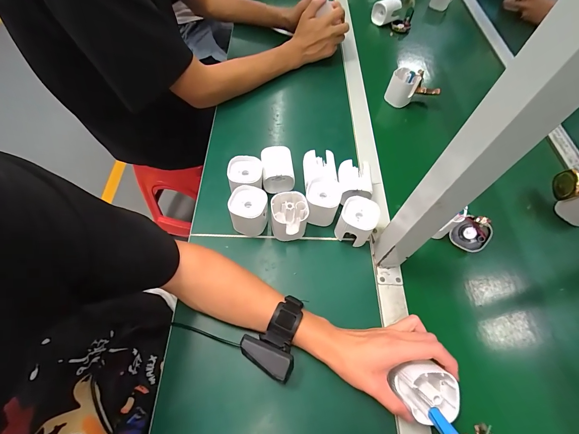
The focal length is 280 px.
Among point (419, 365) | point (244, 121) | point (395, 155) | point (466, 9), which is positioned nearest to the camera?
point (419, 365)

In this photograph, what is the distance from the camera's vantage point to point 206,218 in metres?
0.484

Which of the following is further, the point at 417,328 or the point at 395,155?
the point at 395,155

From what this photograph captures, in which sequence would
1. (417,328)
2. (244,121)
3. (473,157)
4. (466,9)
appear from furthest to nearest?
(466,9), (244,121), (417,328), (473,157)

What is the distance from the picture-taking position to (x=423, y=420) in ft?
1.006

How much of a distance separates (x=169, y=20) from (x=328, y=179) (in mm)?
396

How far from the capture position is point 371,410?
0.350 metres

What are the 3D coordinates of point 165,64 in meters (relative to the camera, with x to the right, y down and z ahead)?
(-0.213, -0.261, 0.484)

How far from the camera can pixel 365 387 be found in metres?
0.319

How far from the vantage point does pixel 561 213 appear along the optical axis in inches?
21.04

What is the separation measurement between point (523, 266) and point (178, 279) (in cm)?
67.4

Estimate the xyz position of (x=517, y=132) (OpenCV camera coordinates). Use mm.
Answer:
(166, -61, 206)

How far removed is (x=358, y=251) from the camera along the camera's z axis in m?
0.463

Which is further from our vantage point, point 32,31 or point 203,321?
point 32,31

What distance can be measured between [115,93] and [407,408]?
2.181ft

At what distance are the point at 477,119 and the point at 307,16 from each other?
0.570m

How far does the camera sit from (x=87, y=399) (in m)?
0.334

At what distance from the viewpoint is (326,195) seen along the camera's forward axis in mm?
451

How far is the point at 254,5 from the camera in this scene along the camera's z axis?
0.763 metres

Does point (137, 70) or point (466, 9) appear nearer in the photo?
point (137, 70)

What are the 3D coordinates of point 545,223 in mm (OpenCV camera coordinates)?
(508, 12, 560)

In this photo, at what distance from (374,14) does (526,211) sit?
66.0cm

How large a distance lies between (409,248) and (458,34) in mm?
942
